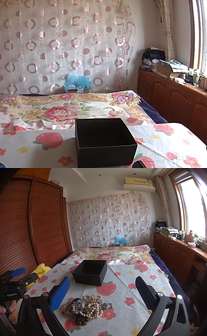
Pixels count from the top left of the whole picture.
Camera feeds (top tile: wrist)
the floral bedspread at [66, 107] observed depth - 4 feet
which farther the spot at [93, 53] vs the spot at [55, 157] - the spot at [93, 53]
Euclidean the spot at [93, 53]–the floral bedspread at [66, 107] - 4 feet
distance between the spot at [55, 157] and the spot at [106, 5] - 7 feet
